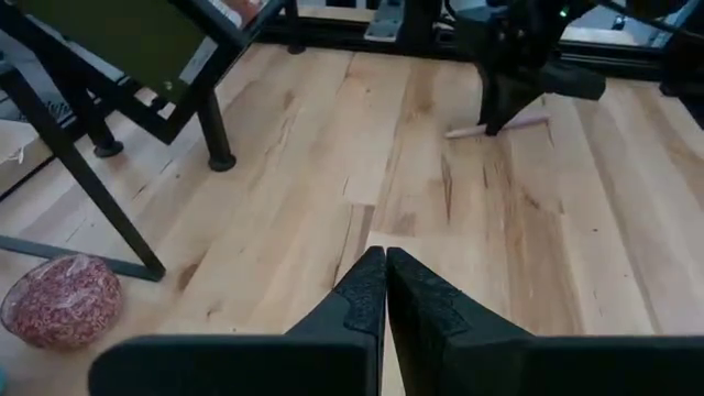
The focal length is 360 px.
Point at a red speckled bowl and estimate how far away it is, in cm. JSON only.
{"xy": [61, 303], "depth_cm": 22.9}
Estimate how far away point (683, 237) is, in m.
0.317
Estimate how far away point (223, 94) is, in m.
0.484
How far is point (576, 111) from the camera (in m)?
0.455
